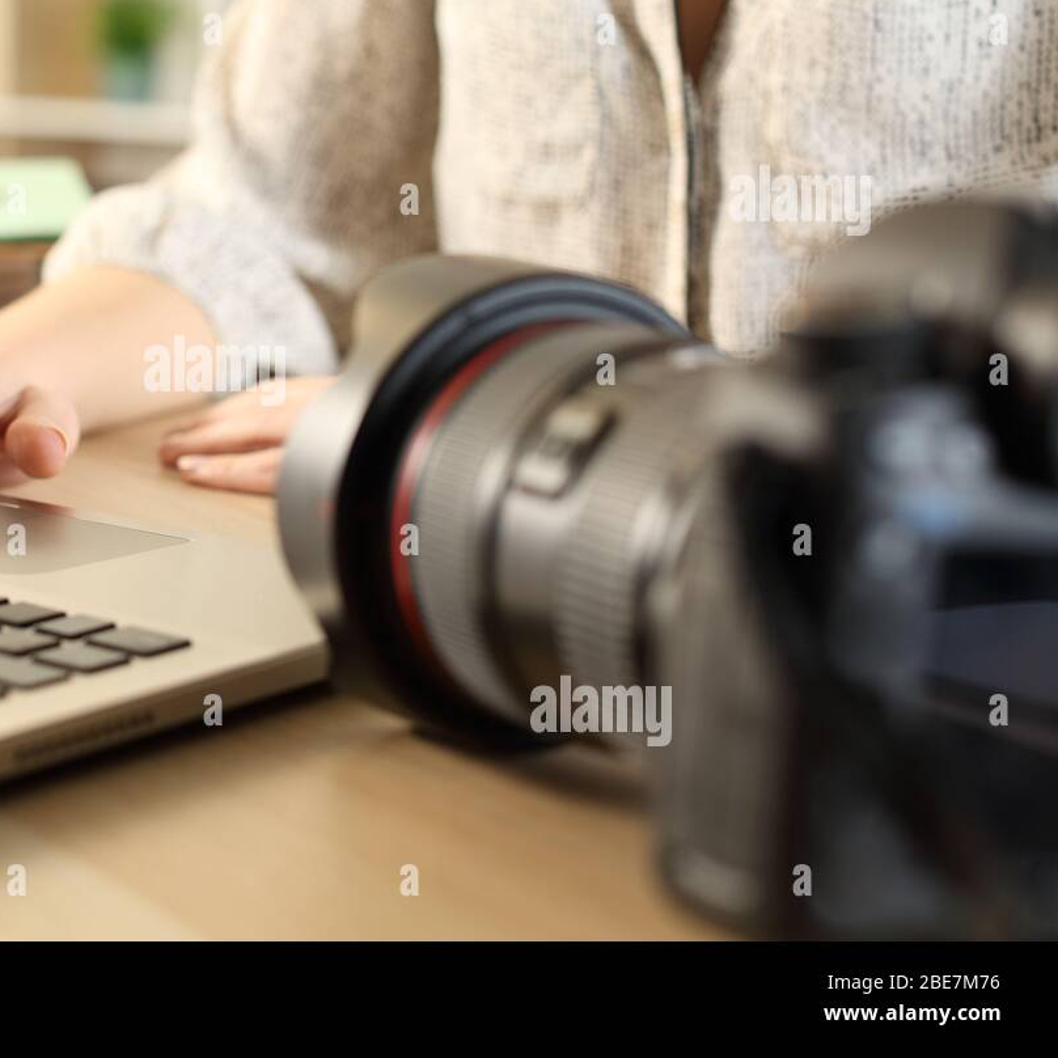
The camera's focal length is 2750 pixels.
| the camera lens at pixel <494, 486> width (real) | 8.8 centimeters |
| the red ring on lens at pixel <419, 462> z distance from camera | 63.0 centimeters |
| the red ring on lens at pixel <419, 462>–the camera lens at pixel <494, 486> distance | 2.3 centimeters |
| the camera lens at pixel <494, 486> z-depth | 61.4 centimeters |
